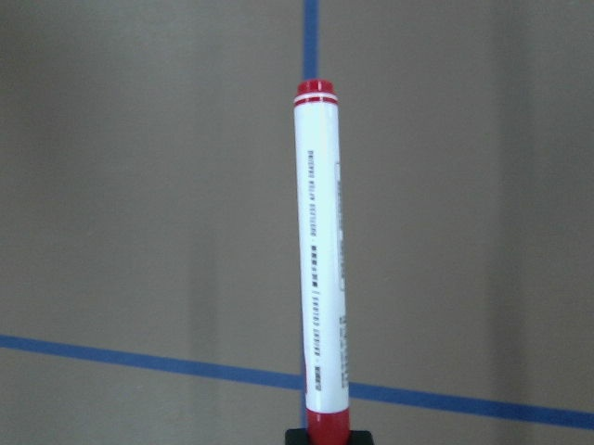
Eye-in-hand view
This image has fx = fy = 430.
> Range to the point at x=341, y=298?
13.1cm
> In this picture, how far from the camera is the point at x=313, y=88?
12.4cm
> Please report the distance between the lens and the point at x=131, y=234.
31.3cm
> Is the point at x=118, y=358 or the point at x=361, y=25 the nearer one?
the point at x=361, y=25
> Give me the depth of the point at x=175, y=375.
30.7cm
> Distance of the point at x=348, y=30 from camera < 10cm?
no
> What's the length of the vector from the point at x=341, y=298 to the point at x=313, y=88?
6.3cm
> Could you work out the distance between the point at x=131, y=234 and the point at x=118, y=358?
9.3cm
